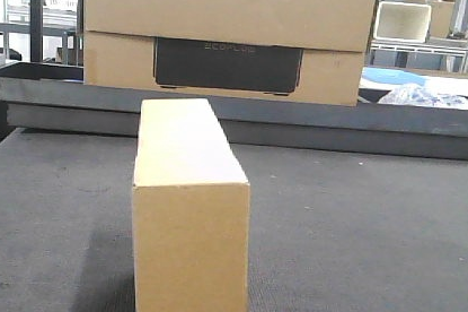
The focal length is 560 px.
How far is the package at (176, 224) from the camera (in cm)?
25.3
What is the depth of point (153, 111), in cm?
41.0
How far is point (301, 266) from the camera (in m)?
0.540
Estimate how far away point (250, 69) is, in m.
0.950
